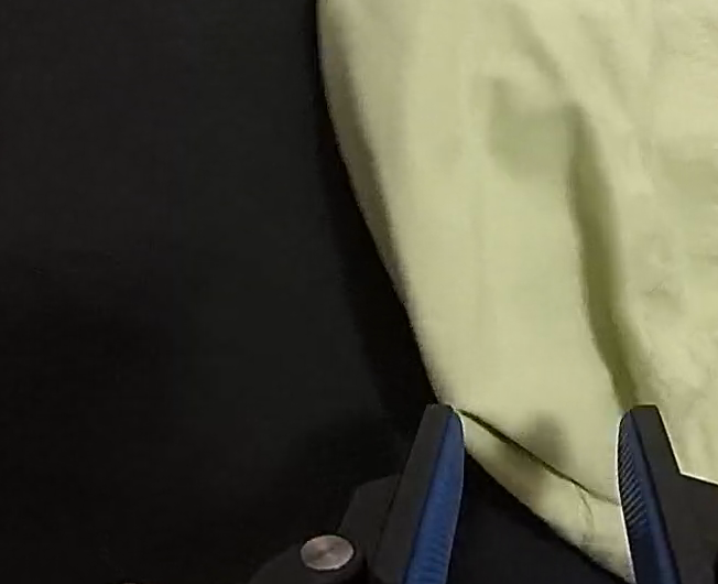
<question>Locate the garment and estimate the distance from the camera (centimetres). If something is missing from the image, reply 'N/A'.</question>
<answer>(20, 194), 13.2 cm</answer>
